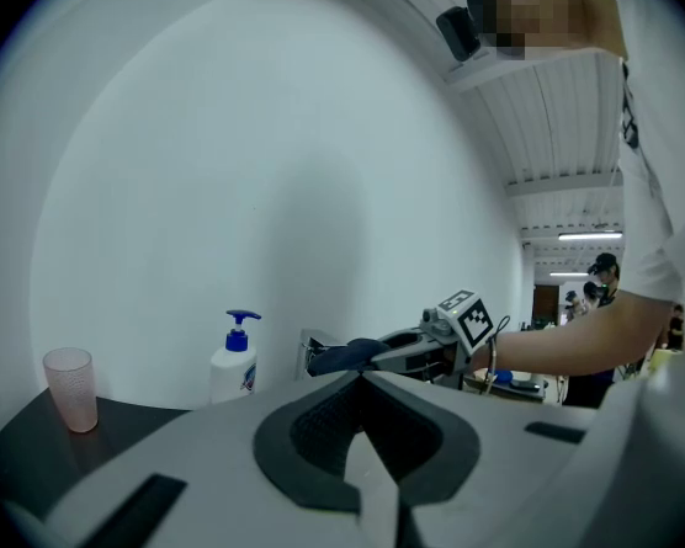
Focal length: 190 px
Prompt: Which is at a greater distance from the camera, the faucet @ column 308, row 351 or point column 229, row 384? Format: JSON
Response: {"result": "faucet @ column 308, row 351"}

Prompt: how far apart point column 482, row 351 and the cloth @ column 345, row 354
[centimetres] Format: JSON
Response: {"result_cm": 22.1}

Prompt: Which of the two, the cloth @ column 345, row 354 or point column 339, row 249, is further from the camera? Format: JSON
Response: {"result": "point column 339, row 249"}

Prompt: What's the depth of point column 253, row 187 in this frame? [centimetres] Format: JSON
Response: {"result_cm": 32.5}

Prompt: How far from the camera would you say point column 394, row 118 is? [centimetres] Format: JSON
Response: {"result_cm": 55.9}

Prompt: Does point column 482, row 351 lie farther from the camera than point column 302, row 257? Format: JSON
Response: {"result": false}

